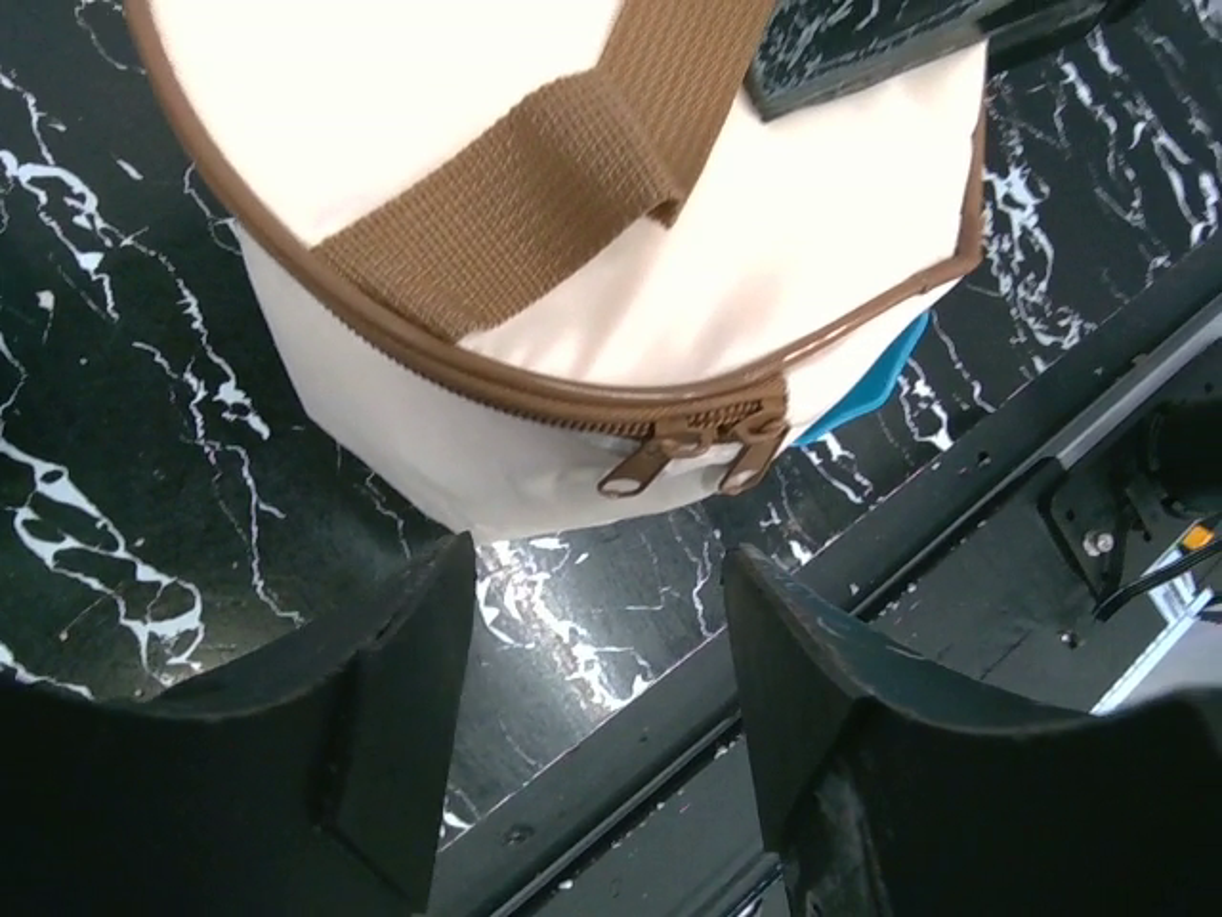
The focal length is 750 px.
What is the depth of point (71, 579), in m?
0.264
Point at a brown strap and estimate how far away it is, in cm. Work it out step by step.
Position in the image: (604, 148)
Opposite edges: (523, 100), (625, 227)
Size in the image = sqrt((625 - 523)^2 + (227 - 100)^2) = 163 px
True size: about 2.4 cm
Distance = focal length * true size / size in the image = 750 * 2.4 / 163 = 11.0 cm
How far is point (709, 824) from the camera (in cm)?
32.3
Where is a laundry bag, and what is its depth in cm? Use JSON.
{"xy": [566, 287], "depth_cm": 12.0}
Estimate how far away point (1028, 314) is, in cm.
41.8
